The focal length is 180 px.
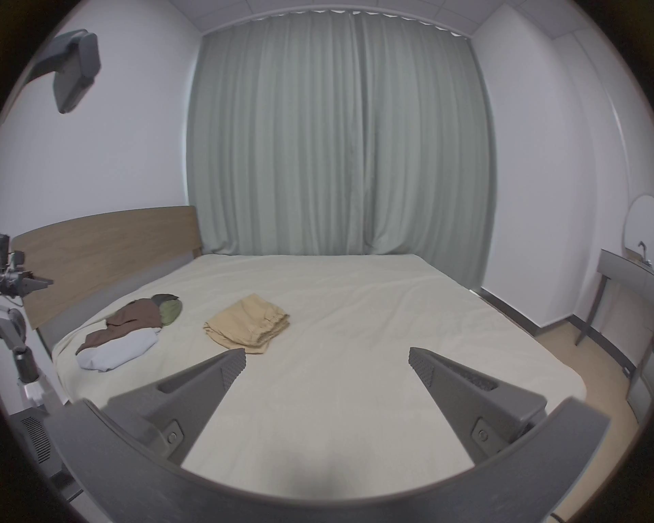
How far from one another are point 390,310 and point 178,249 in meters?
1.575

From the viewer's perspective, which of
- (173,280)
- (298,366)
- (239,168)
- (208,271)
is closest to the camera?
(298,366)

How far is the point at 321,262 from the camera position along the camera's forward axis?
128.4 centimetres

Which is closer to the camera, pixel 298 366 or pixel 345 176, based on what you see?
pixel 298 366

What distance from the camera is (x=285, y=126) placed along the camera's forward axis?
116.2 cm

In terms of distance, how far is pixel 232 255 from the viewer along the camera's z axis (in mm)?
1500

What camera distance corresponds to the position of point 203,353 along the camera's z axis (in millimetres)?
427

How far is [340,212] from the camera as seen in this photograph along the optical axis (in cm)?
142.5

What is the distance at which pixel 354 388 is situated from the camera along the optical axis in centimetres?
34.5

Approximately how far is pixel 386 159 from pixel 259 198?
1.056m

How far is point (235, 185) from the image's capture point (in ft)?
4.305

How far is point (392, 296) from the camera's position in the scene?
0.767 m

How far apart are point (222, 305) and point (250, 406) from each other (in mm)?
499

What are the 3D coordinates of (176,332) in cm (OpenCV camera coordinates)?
(-53.9, 25.1, 49.5)

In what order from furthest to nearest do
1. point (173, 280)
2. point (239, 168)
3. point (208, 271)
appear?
point (239, 168)
point (208, 271)
point (173, 280)

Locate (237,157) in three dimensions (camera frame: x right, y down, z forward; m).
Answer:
(-0.736, -0.872, 1.245)

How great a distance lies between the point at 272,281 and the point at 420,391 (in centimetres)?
82.6

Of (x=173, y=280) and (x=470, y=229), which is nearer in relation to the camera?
(x=173, y=280)

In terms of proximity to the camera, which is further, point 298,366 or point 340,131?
point 340,131

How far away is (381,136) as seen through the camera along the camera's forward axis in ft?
3.796

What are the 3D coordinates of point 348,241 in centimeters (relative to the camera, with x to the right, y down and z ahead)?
(18.9, -17.2, 145.7)

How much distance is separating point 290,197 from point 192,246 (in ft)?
3.199

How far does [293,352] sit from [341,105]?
165.1 cm
